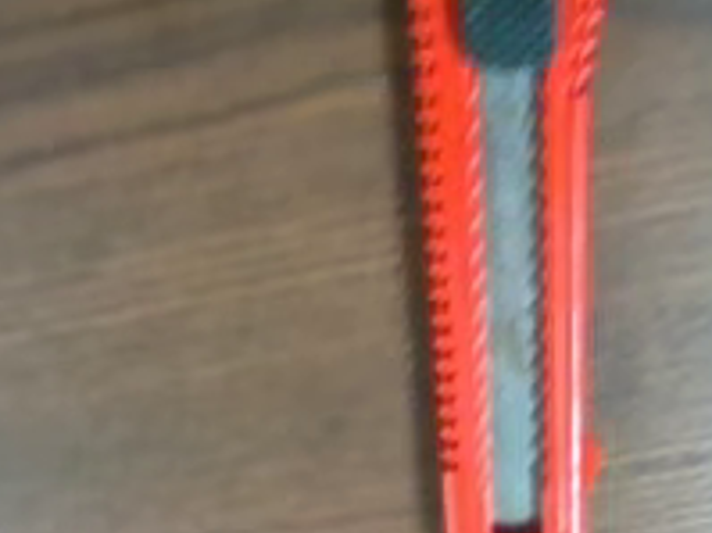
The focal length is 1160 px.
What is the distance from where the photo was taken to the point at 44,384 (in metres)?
0.201

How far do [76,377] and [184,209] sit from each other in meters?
0.036

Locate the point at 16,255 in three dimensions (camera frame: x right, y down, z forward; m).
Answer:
(-0.053, -0.002, 0.193)

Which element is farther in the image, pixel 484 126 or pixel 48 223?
pixel 48 223

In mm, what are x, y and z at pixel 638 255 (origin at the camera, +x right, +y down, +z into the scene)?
(45, -2, 182)

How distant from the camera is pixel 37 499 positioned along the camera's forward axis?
0.209 metres

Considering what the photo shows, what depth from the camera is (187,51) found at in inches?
7.01

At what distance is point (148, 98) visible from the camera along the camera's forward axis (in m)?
0.181

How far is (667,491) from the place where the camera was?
19.7 cm

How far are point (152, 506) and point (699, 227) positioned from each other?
105 mm

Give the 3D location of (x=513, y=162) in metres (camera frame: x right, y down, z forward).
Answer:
(0.024, -0.016, 0.173)

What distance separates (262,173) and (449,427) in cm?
5.0

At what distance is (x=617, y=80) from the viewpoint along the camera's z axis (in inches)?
6.79

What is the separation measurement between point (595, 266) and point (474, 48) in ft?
0.142

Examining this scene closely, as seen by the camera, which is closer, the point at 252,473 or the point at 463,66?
the point at 463,66

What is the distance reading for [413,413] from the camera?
196 millimetres

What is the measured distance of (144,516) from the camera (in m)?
0.209

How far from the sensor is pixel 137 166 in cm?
18.6
